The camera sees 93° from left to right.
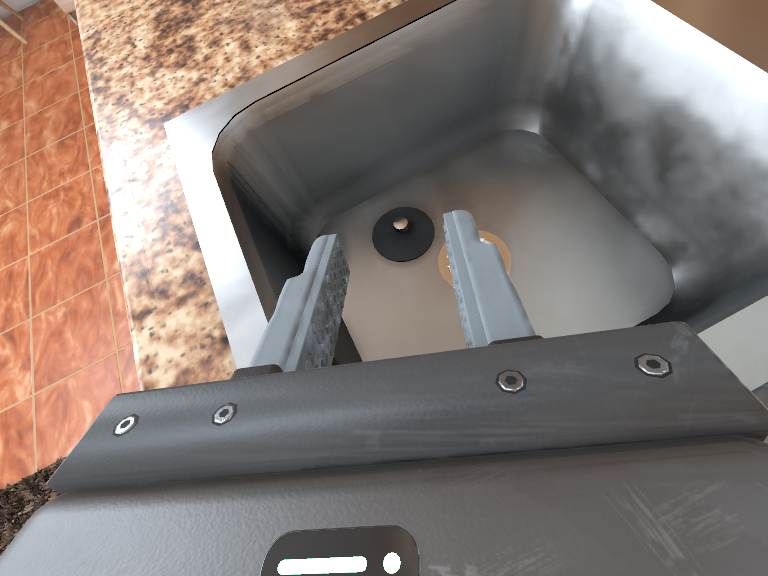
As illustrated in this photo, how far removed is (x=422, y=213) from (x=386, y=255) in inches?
2.93

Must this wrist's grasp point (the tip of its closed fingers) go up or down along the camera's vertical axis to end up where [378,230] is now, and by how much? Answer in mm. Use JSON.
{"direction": "up", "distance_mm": 56}

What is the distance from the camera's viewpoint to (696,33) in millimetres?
290

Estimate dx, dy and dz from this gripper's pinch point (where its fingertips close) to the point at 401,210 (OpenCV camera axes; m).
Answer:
(0.019, -0.084, 0.327)

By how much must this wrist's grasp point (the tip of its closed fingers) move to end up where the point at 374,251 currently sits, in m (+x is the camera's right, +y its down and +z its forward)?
(-0.016, -0.029, 0.316)

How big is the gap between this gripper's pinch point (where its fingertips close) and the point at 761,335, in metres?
0.212

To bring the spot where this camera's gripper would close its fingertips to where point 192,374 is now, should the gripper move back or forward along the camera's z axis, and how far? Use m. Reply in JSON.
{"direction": "forward", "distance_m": 0.103}

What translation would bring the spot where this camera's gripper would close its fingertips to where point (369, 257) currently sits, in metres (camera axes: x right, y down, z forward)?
(-0.023, -0.021, 0.314)

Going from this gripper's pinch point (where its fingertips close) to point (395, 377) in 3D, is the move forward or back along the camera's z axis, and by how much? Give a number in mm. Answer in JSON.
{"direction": "back", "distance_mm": 88}

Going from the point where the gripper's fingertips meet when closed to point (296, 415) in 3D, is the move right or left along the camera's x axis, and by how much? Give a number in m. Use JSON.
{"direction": "left", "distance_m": 0.019}

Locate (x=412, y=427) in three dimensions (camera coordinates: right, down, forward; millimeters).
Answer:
(4, 21, 55)

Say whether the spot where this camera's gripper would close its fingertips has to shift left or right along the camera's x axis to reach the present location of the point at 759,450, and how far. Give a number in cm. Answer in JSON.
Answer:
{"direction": "right", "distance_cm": 4.0}

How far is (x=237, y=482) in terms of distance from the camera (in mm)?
55

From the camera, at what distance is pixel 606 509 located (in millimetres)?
41

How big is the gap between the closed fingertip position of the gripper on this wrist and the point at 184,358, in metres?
0.195

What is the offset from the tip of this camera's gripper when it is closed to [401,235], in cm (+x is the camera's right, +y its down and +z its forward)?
(1.8, -4.8, 30.9)

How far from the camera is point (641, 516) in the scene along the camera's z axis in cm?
4.0

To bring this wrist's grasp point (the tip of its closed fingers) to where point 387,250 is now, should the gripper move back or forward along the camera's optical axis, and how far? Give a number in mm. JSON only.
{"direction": "forward", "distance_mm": 307}

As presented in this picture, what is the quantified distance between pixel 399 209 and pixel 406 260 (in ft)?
0.250

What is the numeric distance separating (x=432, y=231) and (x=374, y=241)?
0.075 metres
